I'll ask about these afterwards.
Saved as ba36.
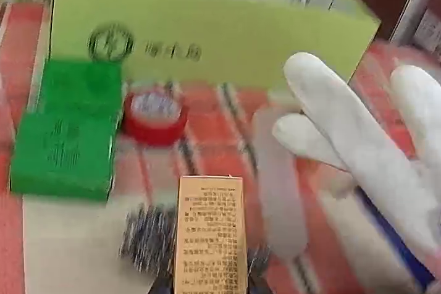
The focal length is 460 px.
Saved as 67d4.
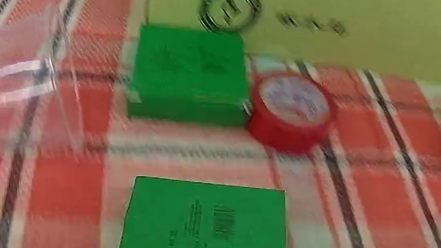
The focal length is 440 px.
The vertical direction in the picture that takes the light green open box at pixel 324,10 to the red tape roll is down.
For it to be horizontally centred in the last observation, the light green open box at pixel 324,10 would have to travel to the left.
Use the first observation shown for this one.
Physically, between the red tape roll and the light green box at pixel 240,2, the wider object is the light green box.
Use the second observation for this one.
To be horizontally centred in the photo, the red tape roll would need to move left.
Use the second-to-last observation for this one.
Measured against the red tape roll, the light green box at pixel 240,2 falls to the right in the image.
